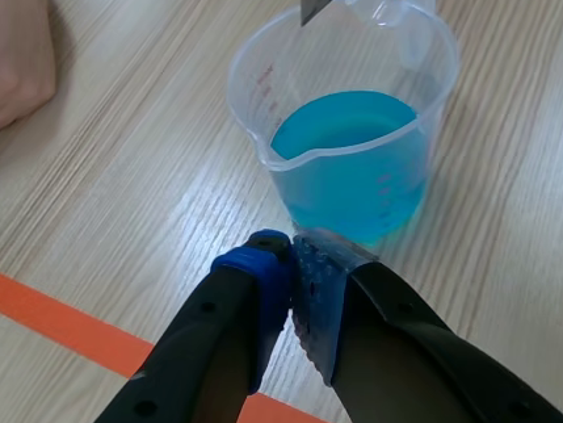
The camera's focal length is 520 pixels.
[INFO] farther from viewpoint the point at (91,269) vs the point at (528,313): the point at (91,269)
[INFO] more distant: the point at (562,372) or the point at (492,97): the point at (492,97)
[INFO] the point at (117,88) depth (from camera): 370 mm
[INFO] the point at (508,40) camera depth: 320 mm
